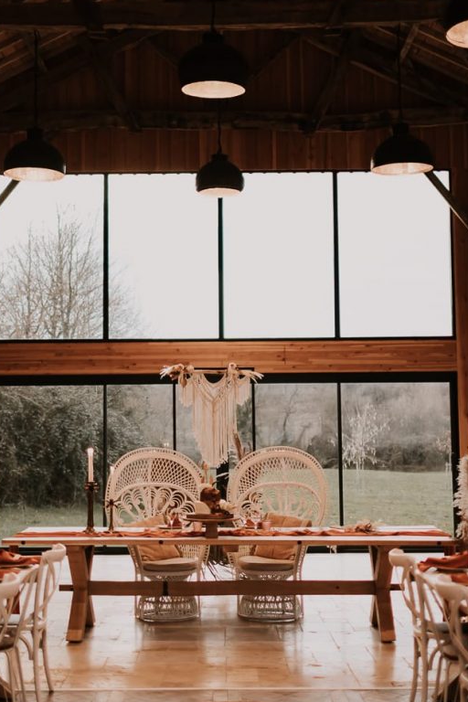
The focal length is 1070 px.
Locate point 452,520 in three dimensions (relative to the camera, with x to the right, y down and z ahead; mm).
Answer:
(2683, 2078, 13154)

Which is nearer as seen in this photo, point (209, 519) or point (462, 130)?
point (209, 519)

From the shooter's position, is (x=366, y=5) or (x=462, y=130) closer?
(x=366, y=5)

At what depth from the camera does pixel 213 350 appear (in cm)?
1318

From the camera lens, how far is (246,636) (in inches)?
314

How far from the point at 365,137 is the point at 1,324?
16.9ft

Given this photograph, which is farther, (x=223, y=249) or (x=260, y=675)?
(x=223, y=249)

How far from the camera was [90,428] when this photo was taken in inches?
522

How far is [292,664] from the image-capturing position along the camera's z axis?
23.1 ft

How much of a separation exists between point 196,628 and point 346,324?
586cm

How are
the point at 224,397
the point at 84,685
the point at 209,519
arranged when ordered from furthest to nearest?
the point at 224,397 → the point at 209,519 → the point at 84,685

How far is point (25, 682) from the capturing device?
257 inches

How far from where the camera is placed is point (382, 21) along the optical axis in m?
9.29

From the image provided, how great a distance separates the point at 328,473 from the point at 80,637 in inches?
234

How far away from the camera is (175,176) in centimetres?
1350

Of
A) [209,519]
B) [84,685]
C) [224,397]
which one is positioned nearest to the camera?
[84,685]

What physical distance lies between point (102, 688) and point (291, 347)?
7.24m

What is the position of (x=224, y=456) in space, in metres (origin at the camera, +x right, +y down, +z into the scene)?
(-0.10, 1.12, 11.37)

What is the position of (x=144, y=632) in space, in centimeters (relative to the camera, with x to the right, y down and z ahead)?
(-68, 214, 813)

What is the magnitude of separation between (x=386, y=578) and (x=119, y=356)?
20.0ft

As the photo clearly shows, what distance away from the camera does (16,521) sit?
1308 centimetres

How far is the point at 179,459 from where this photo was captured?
10633 millimetres

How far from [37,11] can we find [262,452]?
464cm
